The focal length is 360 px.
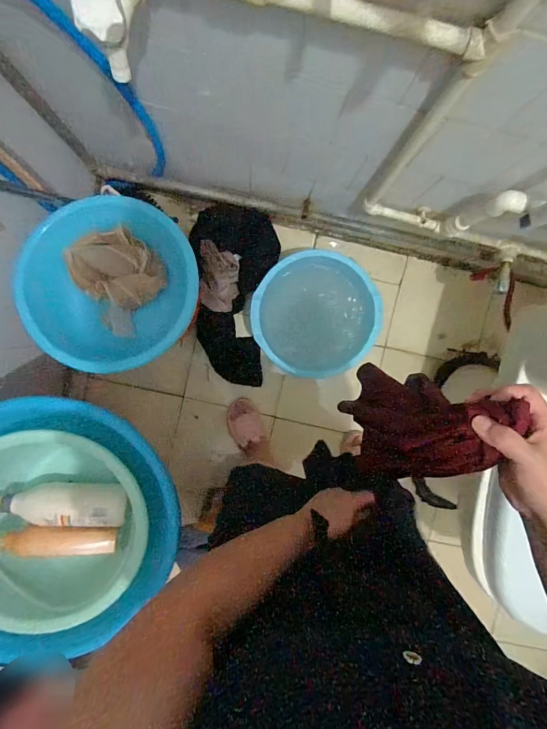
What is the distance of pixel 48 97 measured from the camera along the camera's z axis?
672mm

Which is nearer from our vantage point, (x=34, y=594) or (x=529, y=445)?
(x=529, y=445)

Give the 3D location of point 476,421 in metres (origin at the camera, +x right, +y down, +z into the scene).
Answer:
(0.185, 0.052, 0.326)

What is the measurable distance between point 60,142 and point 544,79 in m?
0.859

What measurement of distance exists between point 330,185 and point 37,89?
1.994ft

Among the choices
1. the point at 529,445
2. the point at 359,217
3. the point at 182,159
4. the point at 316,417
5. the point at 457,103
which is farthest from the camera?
the point at 316,417

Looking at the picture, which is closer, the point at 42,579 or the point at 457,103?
the point at 457,103

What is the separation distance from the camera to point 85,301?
2.406 ft

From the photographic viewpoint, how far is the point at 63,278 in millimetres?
738

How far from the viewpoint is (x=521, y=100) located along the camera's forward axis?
0.466 m

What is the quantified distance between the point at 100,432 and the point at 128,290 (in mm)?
298

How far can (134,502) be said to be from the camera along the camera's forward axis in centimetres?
67.4

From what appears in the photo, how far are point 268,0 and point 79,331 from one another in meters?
0.592

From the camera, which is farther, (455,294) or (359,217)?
(455,294)

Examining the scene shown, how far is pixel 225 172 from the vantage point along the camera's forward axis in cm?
85.7

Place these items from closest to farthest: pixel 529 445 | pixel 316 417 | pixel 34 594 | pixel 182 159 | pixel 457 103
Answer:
pixel 529 445
pixel 457 103
pixel 34 594
pixel 182 159
pixel 316 417

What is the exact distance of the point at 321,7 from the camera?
36.6cm

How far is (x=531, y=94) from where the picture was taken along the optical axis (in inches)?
17.90

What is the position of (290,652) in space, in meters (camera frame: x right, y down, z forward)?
(0.019, 0.318, 0.394)

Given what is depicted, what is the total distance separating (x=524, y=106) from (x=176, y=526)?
0.830m

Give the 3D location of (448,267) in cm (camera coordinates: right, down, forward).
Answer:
(56.6, -31.2, 115.2)

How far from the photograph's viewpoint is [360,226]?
94.1 centimetres

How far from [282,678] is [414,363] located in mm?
963
